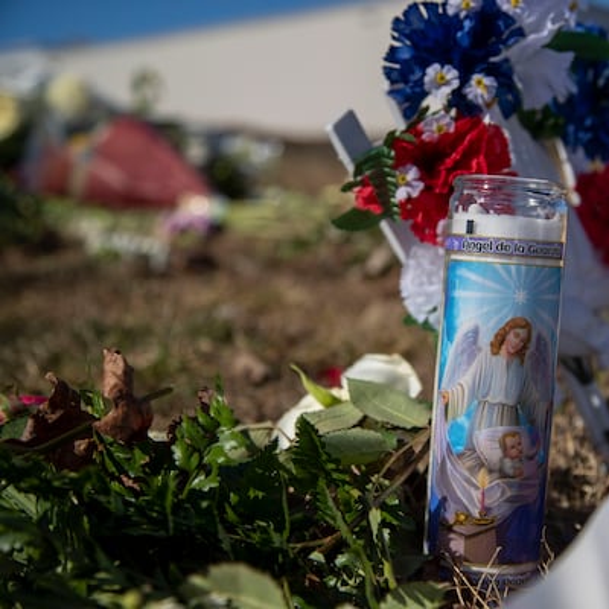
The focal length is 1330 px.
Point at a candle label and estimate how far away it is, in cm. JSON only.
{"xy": [494, 405], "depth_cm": 56.7}
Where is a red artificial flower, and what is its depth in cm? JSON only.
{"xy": [440, 169], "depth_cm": 63.6}
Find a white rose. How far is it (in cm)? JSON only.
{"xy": [361, 372], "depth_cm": 70.0}
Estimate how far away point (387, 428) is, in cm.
64.3
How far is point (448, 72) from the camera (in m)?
0.645
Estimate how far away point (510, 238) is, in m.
0.561
